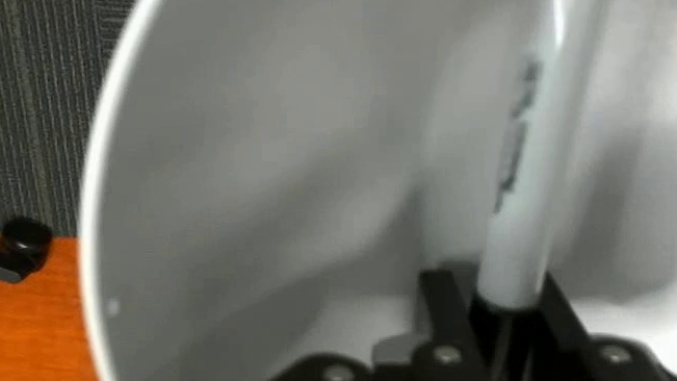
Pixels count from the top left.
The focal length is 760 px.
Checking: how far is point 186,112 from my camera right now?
Depth: 11 cm.
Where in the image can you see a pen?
544,123
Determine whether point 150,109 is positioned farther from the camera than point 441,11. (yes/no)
No
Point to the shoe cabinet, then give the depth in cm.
No shoe cabinet in view, so I can't say.
